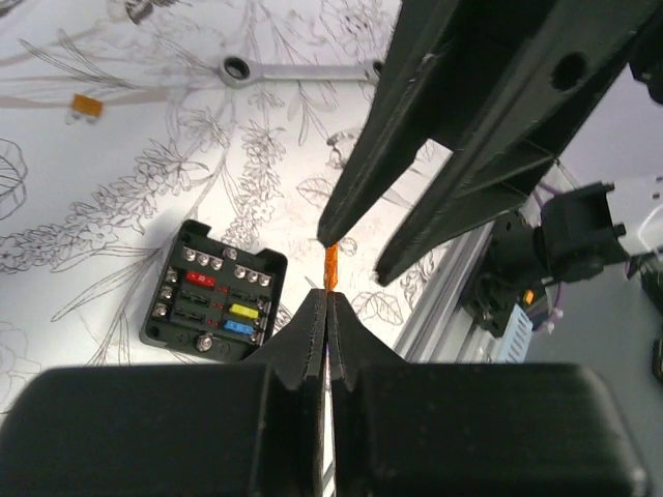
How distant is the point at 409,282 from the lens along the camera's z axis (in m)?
0.434

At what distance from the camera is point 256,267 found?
31.9 cm

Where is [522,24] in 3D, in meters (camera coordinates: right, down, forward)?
(0.063, -0.075, 0.133)

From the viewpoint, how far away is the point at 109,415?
0.032 metres

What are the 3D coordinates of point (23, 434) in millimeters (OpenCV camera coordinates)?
(-24, 14, 31)

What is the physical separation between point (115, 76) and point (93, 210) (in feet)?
0.399

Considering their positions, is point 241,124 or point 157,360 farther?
point 241,124

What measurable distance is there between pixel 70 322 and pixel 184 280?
0.248ft

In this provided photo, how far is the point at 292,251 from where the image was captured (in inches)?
14.53

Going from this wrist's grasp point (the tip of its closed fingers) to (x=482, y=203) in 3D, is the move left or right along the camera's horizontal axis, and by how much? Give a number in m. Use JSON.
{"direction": "right", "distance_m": 0.065}

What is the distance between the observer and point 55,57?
1.015 ft

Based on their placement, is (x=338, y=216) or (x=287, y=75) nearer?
(x=338, y=216)

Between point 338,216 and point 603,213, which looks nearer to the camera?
point 338,216

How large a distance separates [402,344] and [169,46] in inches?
14.04

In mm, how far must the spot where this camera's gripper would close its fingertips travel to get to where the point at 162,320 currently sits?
169

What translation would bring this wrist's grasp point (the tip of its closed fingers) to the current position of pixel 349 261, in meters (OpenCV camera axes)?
(0.023, -0.007, 0.249)

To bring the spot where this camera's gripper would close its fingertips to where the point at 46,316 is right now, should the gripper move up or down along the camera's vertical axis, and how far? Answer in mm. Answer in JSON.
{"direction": "down", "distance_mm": 25}

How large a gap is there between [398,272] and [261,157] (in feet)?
0.914

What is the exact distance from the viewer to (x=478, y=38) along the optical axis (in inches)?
5.69

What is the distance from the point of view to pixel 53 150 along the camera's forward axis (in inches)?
11.36

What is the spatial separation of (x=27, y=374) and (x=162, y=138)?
197mm

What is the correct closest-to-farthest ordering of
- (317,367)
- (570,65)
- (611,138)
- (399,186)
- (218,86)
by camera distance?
1. (317,367)
2. (570,65)
3. (218,86)
4. (399,186)
5. (611,138)

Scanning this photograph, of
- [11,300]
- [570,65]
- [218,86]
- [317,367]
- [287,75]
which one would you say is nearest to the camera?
[317,367]

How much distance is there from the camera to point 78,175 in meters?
0.292

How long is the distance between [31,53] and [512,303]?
53.1cm

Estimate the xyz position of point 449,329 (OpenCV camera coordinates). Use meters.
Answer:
(0.127, 0.087, 0.441)

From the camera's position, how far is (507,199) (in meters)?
0.163
